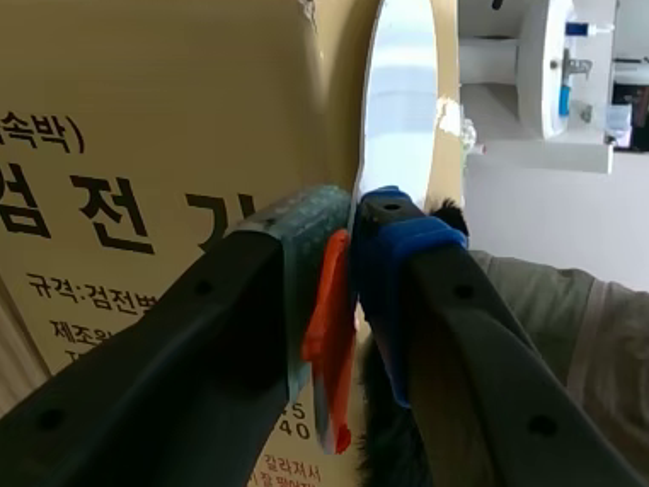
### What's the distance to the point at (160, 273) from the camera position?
Its depth is about 15.5 centimetres.

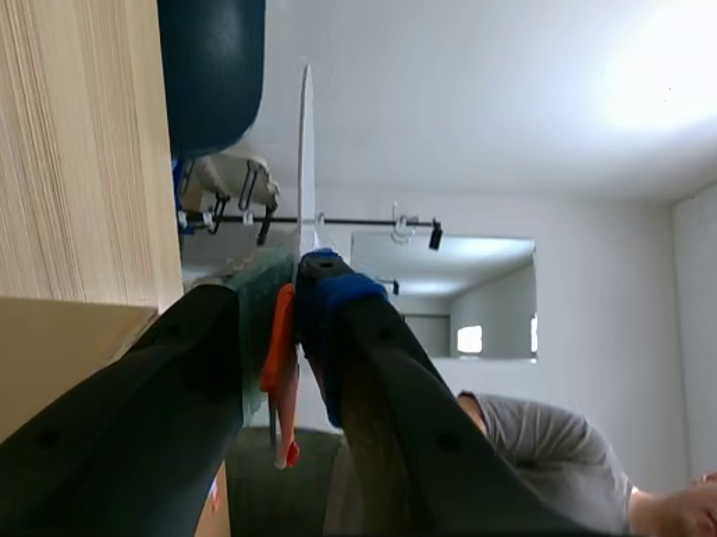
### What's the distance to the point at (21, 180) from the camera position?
Its depth is about 28.4 centimetres.

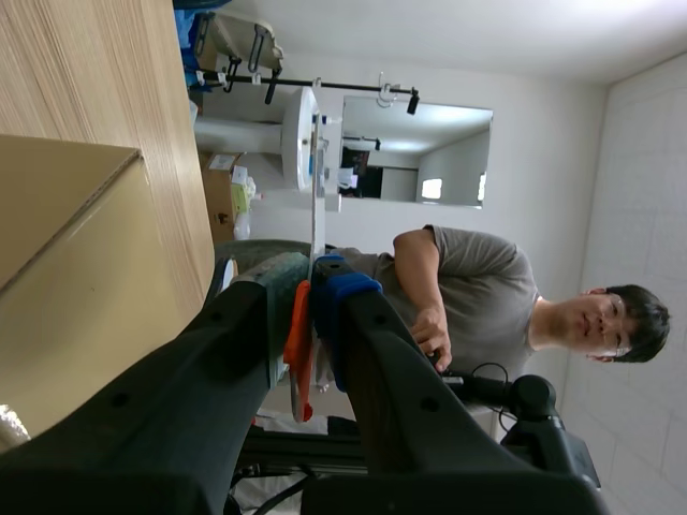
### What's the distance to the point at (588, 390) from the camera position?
Its depth is about 236.2 centimetres.

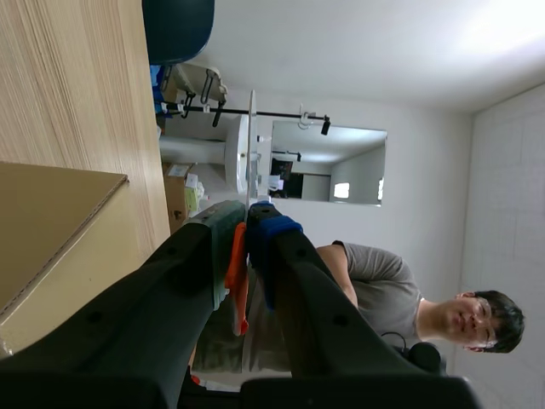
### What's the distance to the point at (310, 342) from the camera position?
Its depth is about 6.4 centimetres.

